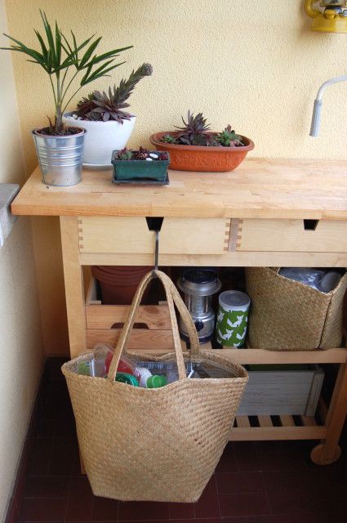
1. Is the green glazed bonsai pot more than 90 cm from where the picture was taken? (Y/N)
Y
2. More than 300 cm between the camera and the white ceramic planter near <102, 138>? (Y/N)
N
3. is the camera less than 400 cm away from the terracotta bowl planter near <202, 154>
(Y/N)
Y
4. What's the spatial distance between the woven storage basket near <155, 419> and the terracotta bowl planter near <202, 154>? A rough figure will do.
Approx. 68 cm
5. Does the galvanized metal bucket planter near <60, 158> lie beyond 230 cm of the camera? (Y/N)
N
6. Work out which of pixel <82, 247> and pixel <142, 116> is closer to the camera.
Pixel <82, 247>
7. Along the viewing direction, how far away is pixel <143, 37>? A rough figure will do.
Approx. 190 cm
